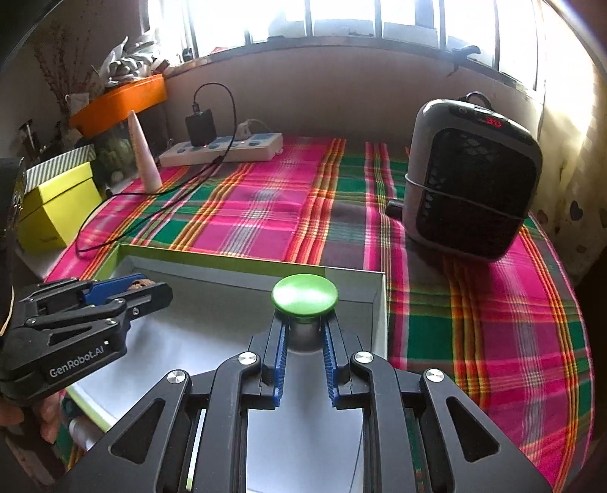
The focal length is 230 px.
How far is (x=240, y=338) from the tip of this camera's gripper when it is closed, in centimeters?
5.2

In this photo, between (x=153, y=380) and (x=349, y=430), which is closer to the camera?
(x=349, y=430)

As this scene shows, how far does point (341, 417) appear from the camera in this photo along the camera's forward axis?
110 mm

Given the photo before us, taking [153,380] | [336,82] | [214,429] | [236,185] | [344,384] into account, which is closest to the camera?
[214,429]

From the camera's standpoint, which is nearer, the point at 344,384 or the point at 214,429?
the point at 214,429

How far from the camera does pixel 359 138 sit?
1.347 ft

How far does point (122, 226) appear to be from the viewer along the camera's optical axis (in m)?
0.264

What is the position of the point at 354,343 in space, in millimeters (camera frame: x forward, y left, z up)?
(86, -21, -35)

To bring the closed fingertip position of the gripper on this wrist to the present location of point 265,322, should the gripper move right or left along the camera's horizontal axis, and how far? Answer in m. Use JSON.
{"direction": "left", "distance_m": 0.026}

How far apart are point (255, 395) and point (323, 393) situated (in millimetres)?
74

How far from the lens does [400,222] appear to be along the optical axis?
0.223 metres

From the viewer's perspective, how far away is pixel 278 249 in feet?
0.686

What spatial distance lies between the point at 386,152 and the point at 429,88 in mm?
188

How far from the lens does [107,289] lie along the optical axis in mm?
127

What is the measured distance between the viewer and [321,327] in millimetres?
105

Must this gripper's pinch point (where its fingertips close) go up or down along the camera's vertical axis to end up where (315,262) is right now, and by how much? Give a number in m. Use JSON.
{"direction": "up", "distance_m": 0.030}

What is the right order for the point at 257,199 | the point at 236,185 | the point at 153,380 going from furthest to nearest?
the point at 236,185, the point at 257,199, the point at 153,380

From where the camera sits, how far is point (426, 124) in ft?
0.433

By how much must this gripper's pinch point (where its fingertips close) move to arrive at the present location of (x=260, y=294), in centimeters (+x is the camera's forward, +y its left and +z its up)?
(4.5, 3.2, 0.6)

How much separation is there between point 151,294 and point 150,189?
0.275 m

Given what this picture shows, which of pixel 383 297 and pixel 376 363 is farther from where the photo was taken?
pixel 383 297

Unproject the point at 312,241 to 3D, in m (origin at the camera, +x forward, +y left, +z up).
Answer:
(0.214, -0.010, 0.012)

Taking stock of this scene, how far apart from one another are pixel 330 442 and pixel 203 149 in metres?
0.445

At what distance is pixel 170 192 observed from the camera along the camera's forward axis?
1.026 feet

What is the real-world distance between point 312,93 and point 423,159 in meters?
0.362

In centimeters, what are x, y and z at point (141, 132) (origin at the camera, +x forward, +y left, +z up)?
(25.8, 24.4, 18.5)

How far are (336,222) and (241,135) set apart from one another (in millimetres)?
263
